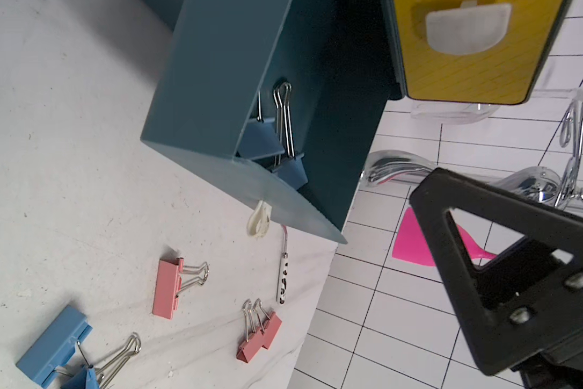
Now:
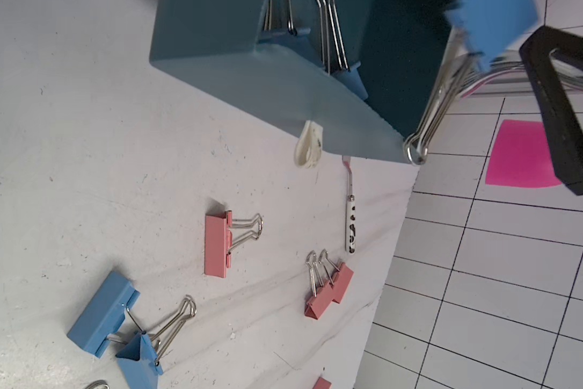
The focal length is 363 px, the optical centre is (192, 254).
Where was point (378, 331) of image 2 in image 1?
[298, 377]
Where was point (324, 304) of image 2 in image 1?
[254, 349]
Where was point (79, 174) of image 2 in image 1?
[51, 212]
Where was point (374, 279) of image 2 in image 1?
[298, 328]
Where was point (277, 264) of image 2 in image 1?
[217, 309]
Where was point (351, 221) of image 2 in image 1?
[283, 275]
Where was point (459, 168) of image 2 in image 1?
[373, 239]
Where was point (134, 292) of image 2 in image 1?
[87, 327]
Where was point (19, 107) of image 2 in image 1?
[6, 148]
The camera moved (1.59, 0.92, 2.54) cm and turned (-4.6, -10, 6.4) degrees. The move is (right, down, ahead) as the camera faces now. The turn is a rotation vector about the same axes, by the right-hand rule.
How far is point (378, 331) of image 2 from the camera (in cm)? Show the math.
Match in image 1: (298, 377)
Lens distortion: small, but non-square pixels can throw off triangulation
Depth by eye ≈ 78.2 cm
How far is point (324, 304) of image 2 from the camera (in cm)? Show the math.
Match in image 1: (254, 349)
Lens distortion: small, but non-square pixels can throw off triangulation
Depth by eye ≈ 49.0 cm
